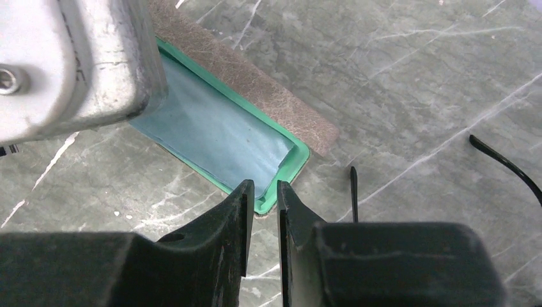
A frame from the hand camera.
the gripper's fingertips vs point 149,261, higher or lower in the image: higher
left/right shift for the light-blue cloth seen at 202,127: left: 0.053m
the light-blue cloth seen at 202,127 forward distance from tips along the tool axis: 0.076m
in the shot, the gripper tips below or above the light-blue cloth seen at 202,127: below
